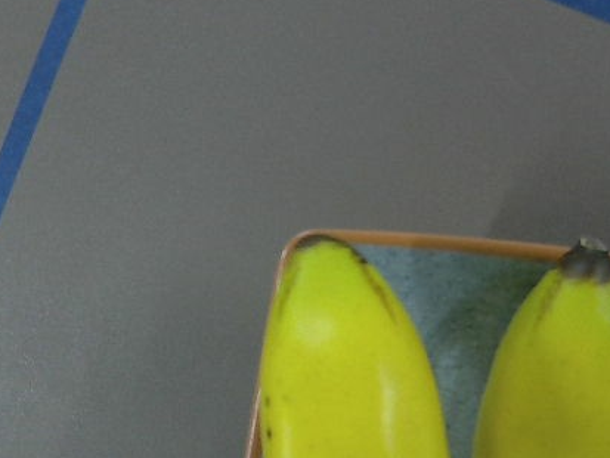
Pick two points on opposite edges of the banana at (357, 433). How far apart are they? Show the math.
True size ~ 3.5 cm
Endpoints: (263, 443), (444, 425)
Size in the image = sqrt((444 - 263)**2 + (443 - 425)**2) = 182 px
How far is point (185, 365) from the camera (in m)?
0.251
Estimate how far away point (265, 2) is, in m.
0.238
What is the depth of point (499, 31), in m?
0.223
